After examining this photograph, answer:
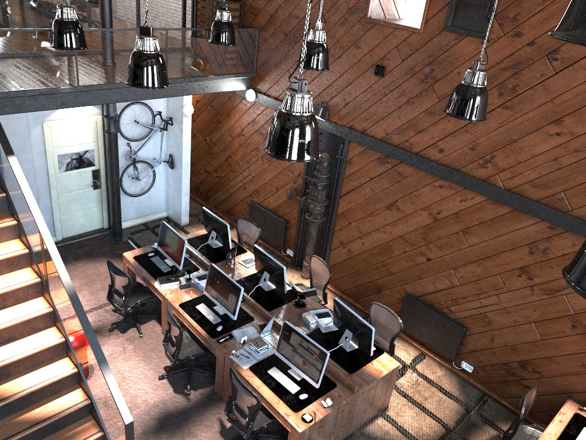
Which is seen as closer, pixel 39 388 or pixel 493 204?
pixel 39 388

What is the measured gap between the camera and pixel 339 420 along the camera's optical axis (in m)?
5.86

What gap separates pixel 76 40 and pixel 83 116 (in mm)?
2692

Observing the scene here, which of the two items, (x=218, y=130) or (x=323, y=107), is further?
(x=218, y=130)

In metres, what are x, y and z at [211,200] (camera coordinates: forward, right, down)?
(11.01, -1.77, -0.42)

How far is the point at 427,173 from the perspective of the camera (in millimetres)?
6985

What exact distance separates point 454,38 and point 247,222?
431 centimetres

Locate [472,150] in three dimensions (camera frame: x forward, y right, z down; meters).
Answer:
(6.43, 2.27, -0.87)

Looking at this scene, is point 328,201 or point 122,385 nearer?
point 122,385

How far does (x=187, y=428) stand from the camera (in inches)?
239

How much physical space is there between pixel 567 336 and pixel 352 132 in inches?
156

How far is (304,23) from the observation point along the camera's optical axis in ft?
25.9

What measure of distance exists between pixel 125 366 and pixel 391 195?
444 cm

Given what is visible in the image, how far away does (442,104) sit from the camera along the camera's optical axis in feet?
21.6

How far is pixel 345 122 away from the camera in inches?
307

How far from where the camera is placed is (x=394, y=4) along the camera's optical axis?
733 centimetres

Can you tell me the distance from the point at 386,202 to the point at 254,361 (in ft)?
10.1

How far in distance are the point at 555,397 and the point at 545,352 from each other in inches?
24.1

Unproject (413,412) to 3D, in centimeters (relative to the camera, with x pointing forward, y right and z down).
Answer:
(671, 159, 254)

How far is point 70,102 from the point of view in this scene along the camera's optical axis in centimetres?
702

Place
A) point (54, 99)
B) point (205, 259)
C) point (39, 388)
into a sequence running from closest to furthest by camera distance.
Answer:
point (39, 388), point (54, 99), point (205, 259)

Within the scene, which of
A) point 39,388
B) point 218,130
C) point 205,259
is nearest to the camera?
point 39,388

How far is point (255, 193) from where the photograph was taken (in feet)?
32.3
